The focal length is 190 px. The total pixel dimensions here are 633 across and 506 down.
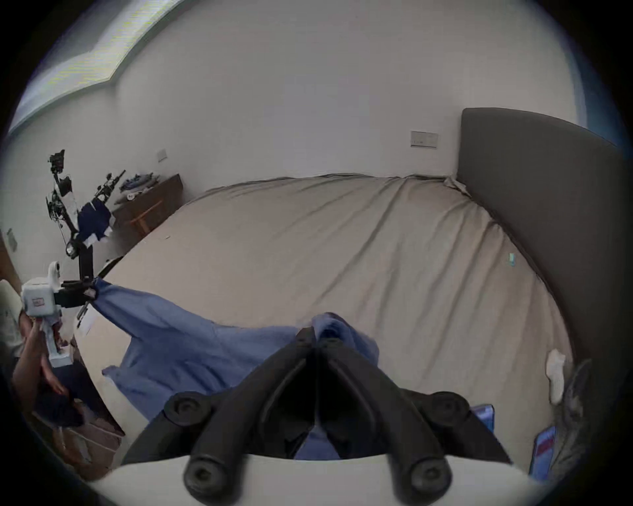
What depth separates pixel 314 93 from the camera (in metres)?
0.86

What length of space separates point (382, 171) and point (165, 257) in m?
1.31

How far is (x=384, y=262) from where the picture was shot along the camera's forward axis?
48.5 centimetres

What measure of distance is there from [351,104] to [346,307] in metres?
1.12

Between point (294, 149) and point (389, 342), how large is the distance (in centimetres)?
121.9

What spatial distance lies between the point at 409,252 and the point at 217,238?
2.346ft

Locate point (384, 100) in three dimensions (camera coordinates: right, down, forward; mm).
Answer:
(396, -895, 808)

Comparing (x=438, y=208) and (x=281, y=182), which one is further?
(x=281, y=182)

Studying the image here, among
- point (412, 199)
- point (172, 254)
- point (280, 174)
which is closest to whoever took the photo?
point (172, 254)

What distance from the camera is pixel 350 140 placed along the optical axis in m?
1.02

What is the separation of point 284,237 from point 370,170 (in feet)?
2.70

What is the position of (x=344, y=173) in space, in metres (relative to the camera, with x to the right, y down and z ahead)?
(0.186, -0.533, 1.167)

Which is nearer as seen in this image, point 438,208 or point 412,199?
point 438,208

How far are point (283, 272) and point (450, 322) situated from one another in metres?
0.43

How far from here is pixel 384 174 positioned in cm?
110.8

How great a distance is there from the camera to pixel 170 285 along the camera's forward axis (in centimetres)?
51.0

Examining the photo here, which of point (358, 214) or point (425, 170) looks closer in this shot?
point (358, 214)

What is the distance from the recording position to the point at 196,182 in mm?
1416

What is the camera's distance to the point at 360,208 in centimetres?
75.2

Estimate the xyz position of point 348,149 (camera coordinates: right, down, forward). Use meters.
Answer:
(0.202, -0.658, 1.059)

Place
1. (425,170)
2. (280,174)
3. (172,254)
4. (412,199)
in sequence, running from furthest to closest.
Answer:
(280,174), (425,170), (412,199), (172,254)

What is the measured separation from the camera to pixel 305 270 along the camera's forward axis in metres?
0.50

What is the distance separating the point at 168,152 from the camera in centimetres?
123.4
